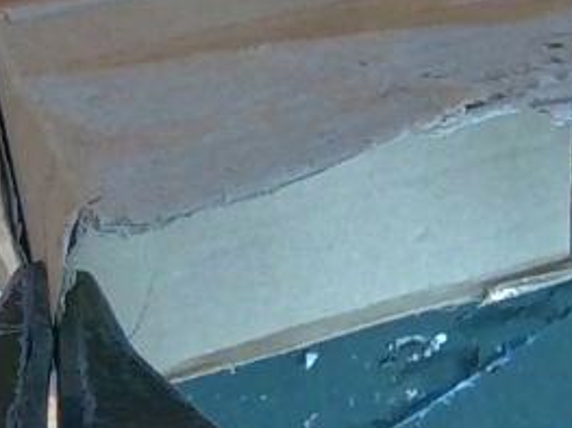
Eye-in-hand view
The camera sees the surface at (22, 118) at a depth of 13.5 cm.
The z-distance from the camera to the surface at (316, 394) is 33.3 cm.
The actual distance between the surface at (79, 268) and the surface at (96, 192) is close to 4.1 cm.
The photo places the surface at (444, 379) at a depth of 36.7 cm.
Between the surface at (275, 376) and the surface at (316, 394), the distance is 2.0 cm.
By my estimate, the surface at (9, 416) is 8.6 cm from the camera.
